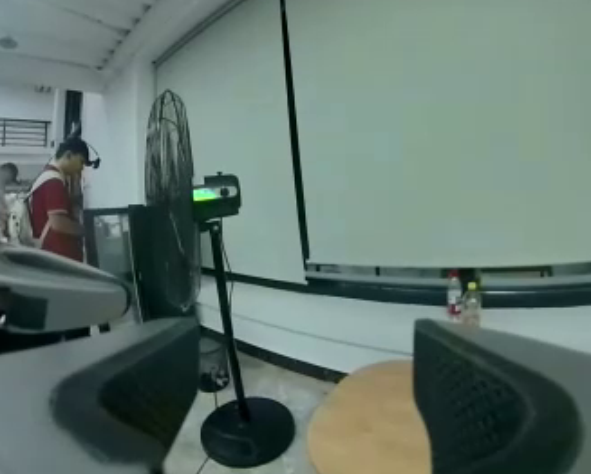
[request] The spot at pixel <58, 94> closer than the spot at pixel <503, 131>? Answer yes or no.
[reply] no
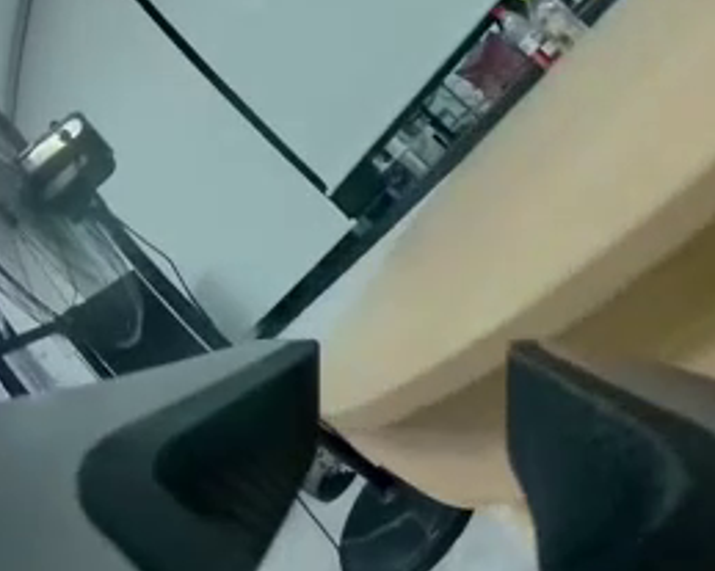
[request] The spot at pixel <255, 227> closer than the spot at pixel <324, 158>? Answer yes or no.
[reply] no
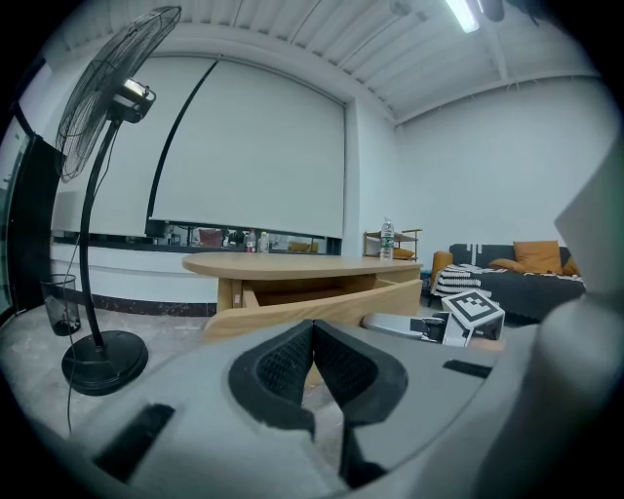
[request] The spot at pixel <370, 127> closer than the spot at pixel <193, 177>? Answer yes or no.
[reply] no
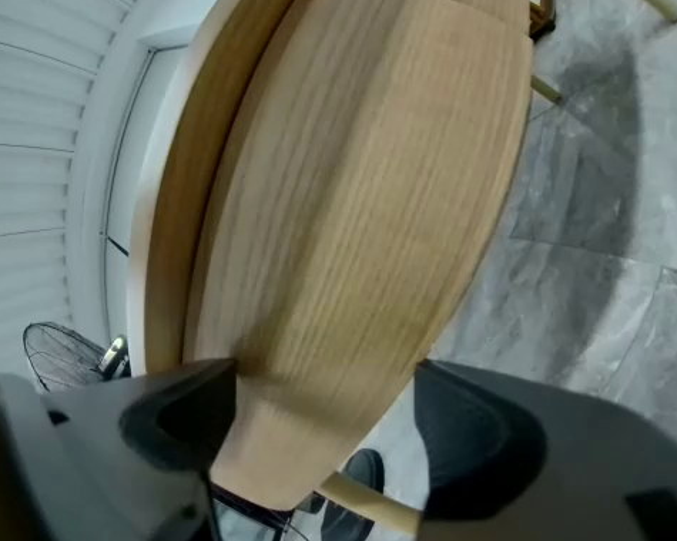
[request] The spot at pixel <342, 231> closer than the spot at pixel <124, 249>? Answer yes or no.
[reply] yes
